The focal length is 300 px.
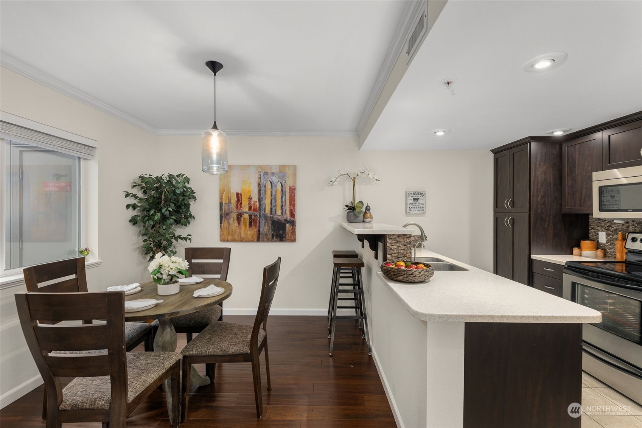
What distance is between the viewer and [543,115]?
2455mm

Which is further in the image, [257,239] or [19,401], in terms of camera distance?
[257,239]

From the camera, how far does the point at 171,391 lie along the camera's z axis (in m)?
1.82

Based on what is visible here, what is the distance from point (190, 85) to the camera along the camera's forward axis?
254 cm

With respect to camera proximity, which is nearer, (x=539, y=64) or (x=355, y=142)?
(x=539, y=64)

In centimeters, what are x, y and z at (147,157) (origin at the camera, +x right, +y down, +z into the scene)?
(-220, -72, 376)

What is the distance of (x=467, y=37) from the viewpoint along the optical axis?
135 cm

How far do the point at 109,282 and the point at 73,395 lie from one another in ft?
6.79

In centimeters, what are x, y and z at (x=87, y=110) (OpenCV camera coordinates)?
(-226, -100, 285)

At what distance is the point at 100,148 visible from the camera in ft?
9.86

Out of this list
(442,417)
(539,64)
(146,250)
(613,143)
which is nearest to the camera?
(442,417)

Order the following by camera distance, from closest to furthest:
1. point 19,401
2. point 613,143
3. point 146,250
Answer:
point 19,401 → point 613,143 → point 146,250

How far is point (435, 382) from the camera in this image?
50.0 inches

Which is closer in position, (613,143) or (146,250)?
(613,143)

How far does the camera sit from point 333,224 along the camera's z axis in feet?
12.8

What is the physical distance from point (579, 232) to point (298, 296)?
3.29 metres

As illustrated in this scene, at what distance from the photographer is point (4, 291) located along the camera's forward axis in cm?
212

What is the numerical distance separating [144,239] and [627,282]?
15.3ft

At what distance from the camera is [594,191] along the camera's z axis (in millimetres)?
2693

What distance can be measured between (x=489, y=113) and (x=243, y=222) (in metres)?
2.96

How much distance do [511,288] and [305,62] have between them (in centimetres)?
196

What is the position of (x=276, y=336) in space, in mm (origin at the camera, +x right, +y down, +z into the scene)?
(-483, 1334, 3223)

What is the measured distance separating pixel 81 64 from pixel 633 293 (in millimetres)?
4369
